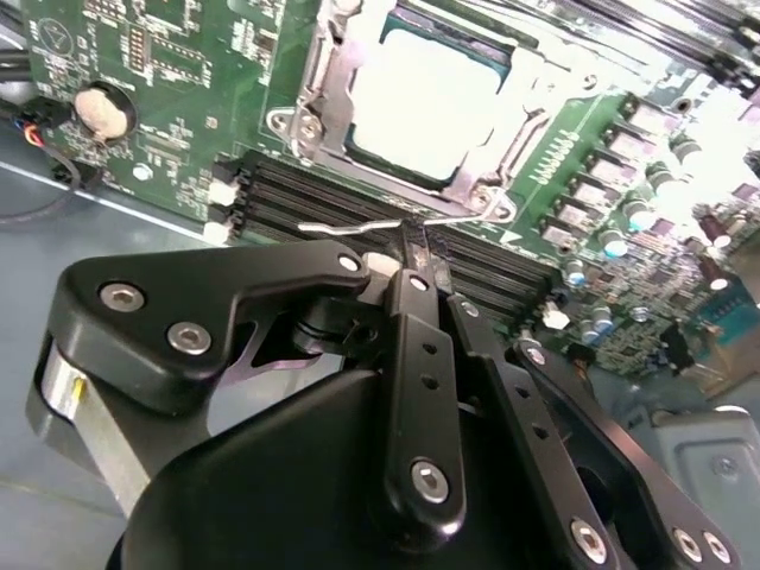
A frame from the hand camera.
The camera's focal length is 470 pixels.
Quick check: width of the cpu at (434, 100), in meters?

about 0.048 meters

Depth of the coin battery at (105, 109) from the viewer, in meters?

about 0.178 meters

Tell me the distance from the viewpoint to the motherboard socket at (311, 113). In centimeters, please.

about 16.7 centimeters

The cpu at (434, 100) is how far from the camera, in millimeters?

about 156 millimeters

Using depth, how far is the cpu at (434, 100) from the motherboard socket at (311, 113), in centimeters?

about 4.4 centimeters

